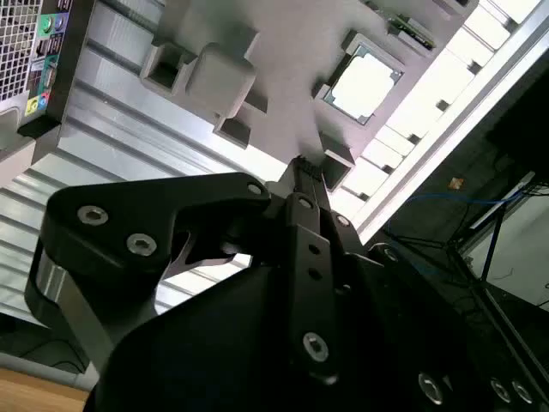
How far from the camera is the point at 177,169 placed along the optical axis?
14.22 inches

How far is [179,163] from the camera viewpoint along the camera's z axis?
357 mm

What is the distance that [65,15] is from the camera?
0.265 metres

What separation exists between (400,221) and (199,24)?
1.266 metres

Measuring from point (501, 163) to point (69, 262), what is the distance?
1461 mm

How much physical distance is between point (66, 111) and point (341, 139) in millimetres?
263

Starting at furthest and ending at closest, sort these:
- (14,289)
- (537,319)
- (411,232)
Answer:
1. (537,319)
2. (411,232)
3. (14,289)

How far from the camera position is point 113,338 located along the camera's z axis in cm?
6.8

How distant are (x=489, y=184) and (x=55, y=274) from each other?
1.486 metres

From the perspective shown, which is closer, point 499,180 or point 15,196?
point 15,196

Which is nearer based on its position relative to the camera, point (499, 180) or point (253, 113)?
point (253, 113)

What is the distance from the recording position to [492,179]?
126.6cm

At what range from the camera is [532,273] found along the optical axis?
134.9cm

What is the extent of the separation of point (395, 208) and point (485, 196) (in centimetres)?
115.5

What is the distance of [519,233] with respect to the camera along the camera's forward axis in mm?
1227

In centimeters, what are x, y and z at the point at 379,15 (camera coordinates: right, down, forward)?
(8.7, -15.4, 27.5)

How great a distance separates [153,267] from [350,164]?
0.258 meters

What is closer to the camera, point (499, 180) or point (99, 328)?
point (99, 328)

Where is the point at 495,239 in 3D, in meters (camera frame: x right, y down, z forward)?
(0.746, 0.119, 1.128)

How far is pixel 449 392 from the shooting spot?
68 millimetres

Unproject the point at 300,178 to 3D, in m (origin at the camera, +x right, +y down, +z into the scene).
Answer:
(0.013, -0.012, 0.157)

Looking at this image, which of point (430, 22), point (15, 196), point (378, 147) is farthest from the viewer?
point (15, 196)

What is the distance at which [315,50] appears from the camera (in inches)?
11.43
